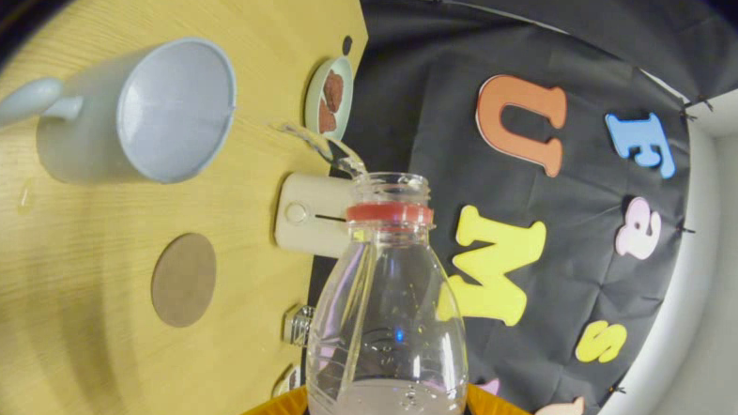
The spot at pixel <144, 309> and the spot at pixel <417, 236>: distance?
Options: 254 millimetres | 108 millimetres | 166 millimetres | 70 millimetres
254 millimetres
The spot at pixel <379, 401> is how far from the spot at pixel <529, 384>?
Options: 1100 millimetres | 657 millimetres | 1843 millimetres | 392 millimetres
1100 millimetres
What's the z-distance of the spot at pixel <582, 287> from the camera?
Options: 793 millimetres | 365 millimetres
793 millimetres
I want the one farther from the camera, the spot at pixel <144, 309> or the spot at pixel <417, 236>.
Options: the spot at pixel <144, 309> | the spot at pixel <417, 236>
the spot at pixel <144, 309>
Is the spot at pixel <379, 401> nearer the camera than the spot at pixel <529, 384> is?
Options: No | Yes
Yes
how far is the spot at pixel <582, 287> from the spot at pixel <349, 265> in real life
Options: 506 millimetres | 1013 millimetres
1013 millimetres
quick q: the spot at pixel <530, 116> under 380 millimetres from the cam?
Options: No | Yes
No
Please tell me the depth of the spot at pixel <349, 265> as seen from the camera.
Options: 200 millimetres | 103 millimetres | 53 millimetres
103 millimetres
